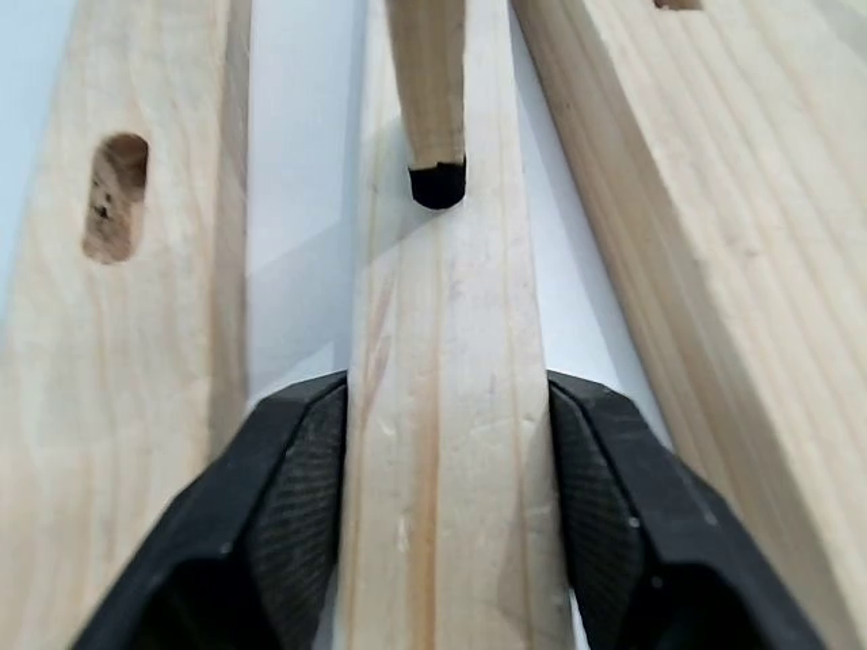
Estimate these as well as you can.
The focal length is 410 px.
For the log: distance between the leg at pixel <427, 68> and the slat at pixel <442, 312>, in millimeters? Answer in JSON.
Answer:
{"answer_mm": 43}
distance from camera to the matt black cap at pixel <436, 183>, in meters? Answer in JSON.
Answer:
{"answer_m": 0.090}
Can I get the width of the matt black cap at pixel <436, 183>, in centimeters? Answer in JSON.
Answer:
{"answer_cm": 1.2}
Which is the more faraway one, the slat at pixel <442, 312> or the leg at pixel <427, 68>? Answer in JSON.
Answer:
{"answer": "slat"}
